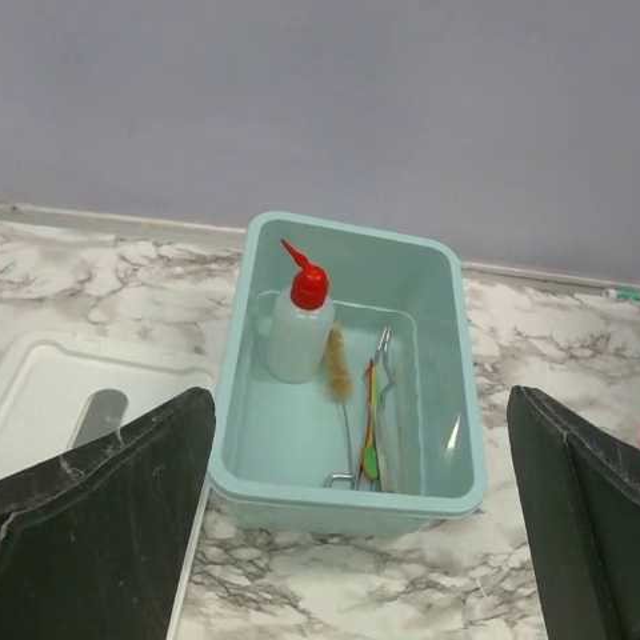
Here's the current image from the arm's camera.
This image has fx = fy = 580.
Operator: How should I move, left or right, to get my gripper in line with the bottle at (306, 310)?
Options: right | left
Robot: left
Operator: What's the approach-axis offset to the bottle at (306, 310) from the fingertips?
Options: 0.615 m | 0.281 m | 0.059 m | 0.129 m
Robot: 0.281 m
